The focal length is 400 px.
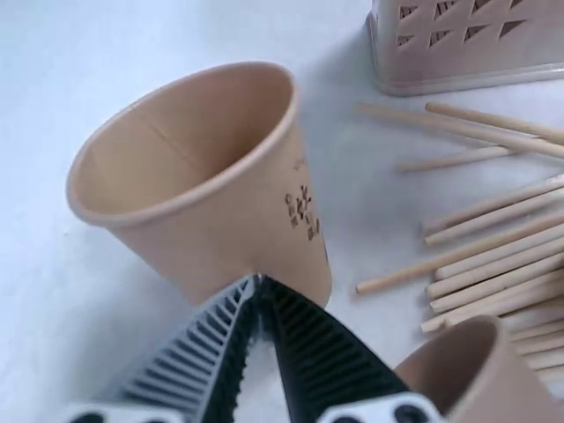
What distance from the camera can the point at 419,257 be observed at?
0.529ft

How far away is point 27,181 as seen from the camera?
0.690 feet

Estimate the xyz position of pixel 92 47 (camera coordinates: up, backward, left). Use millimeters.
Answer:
(95, -239, 107)

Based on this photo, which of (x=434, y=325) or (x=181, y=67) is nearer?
(x=434, y=325)

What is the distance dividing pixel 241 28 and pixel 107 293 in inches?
6.00

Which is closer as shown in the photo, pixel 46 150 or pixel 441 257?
pixel 441 257

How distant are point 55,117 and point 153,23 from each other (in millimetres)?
78

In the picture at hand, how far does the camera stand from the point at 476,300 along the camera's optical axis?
0.501 feet

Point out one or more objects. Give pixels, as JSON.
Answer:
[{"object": "upright paper cup", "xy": [198, 173]}]

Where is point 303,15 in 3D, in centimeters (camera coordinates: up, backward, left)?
(10.2, -21.5, -1.6)

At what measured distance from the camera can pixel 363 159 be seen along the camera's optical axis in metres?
0.180

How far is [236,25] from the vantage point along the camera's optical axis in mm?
222

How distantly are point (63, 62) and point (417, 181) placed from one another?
212mm

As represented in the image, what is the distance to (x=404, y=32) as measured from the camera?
16.2 cm

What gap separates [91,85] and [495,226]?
8.52 inches

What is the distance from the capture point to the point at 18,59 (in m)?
0.249

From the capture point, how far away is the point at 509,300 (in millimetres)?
150
